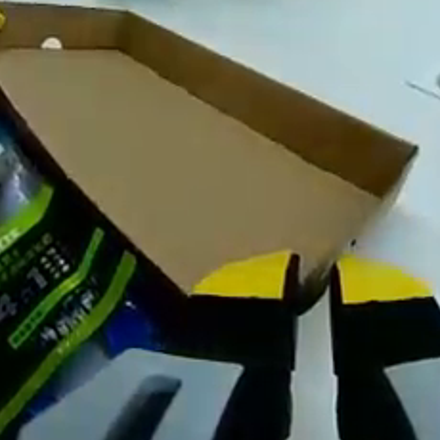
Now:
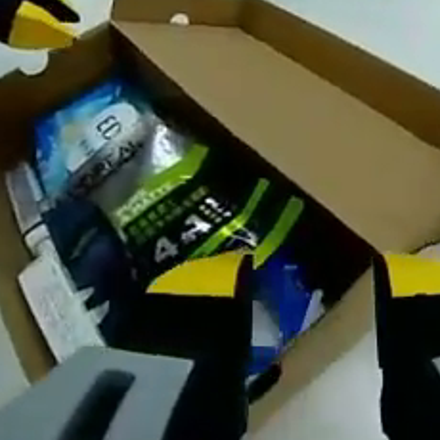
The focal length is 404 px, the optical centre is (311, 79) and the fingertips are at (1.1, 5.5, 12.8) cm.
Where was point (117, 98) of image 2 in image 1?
out of view
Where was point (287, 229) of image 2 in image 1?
[123, 286]
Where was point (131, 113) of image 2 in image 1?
out of view
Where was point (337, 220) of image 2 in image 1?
[167, 279]
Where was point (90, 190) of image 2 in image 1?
out of view
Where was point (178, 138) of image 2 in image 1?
[31, 179]
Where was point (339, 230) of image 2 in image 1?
[169, 289]
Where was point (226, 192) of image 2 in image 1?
[68, 242]
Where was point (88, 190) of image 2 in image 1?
out of view
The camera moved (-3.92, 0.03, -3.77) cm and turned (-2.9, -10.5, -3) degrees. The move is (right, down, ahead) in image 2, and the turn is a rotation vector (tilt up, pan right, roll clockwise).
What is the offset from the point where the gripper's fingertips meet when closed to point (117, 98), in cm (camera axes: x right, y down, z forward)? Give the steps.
Same point in image 1: out of view, so can't triangulate
Depth: about 32.1 cm
Right of the camera: about -16.7 cm
Down from the camera: about 1.6 cm
From the fingertips = (right, down, depth) - fingertips = (-16.7, 1.6, 32.1) - (1.1, 5.5, 12.8) = (-17.8, -3.9, 19.3) cm
Would closing now pinch that exact spot? no
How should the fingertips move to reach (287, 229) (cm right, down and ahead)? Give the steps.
Same point in image 1: (123, 286)
Lens distortion: too large to triangulate
Depth: about 17.8 cm
Right of the camera: about -1.1 cm
Down from the camera: about 7.0 cm
From the fingertips = (right, down, depth) - fingertips = (-1.1, 7.0, 17.8) - (1.1, 5.5, 12.8) = (-2.2, 1.5, 5.0) cm
Would closing now pinch that exact spot? no
